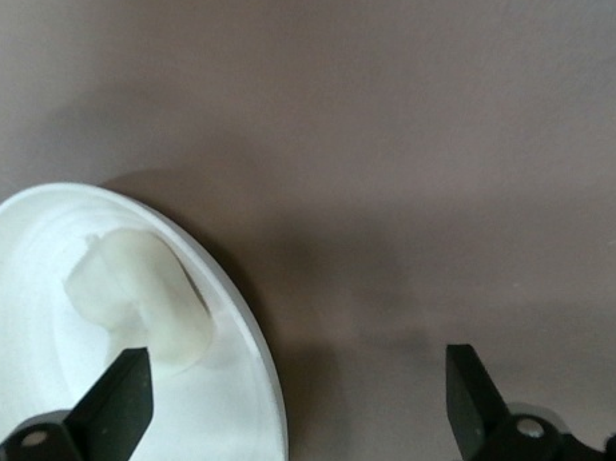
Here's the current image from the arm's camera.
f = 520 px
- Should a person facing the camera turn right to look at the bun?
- yes
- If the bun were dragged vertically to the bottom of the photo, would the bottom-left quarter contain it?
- yes
